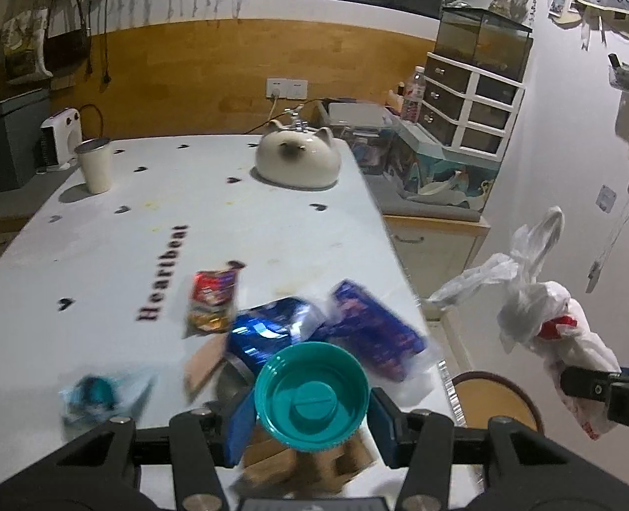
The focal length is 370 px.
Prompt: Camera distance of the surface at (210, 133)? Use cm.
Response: Its depth is about 153.7 cm.

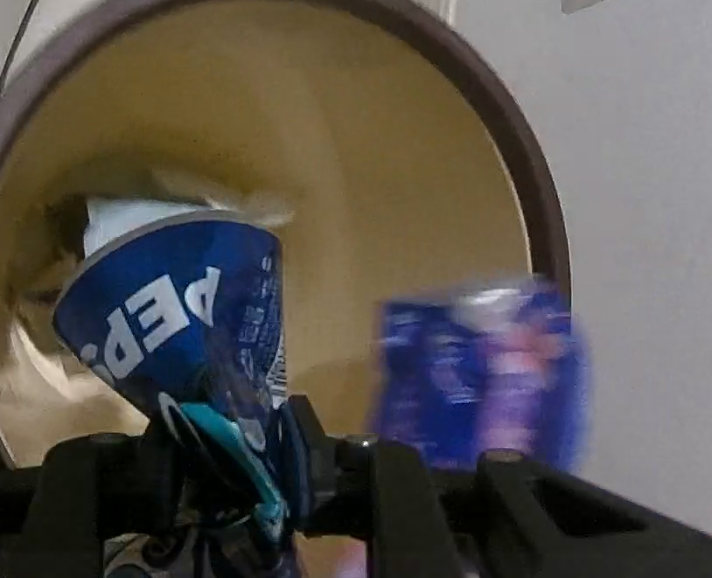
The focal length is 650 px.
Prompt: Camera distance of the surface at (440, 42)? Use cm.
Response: Its depth is about 24.3 cm.

